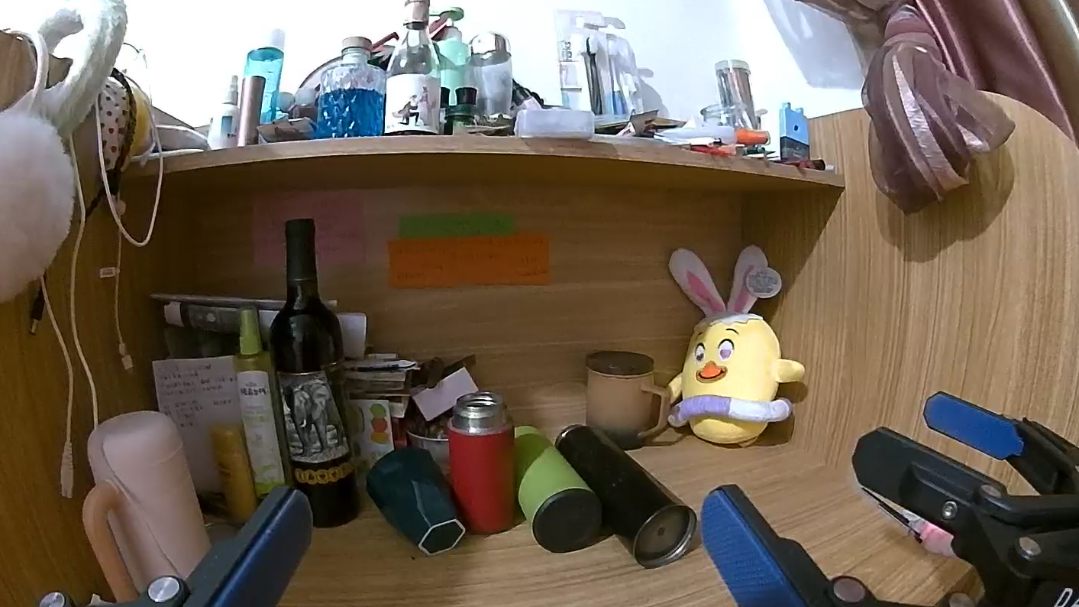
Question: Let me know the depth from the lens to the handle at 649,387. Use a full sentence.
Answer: From the lens, the handle at 649,387 is about 22.7 inches away.

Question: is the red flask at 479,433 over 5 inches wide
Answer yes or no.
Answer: no

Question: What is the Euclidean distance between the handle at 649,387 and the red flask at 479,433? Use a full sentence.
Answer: The vector from the handle at 649,387 to the red flask at 479,433 has a length of 10.6 inches.

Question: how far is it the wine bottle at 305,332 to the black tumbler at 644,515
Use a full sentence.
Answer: The 3D distance between the wine bottle at 305,332 and the black tumbler at 644,515 comes to 13.1 inches.

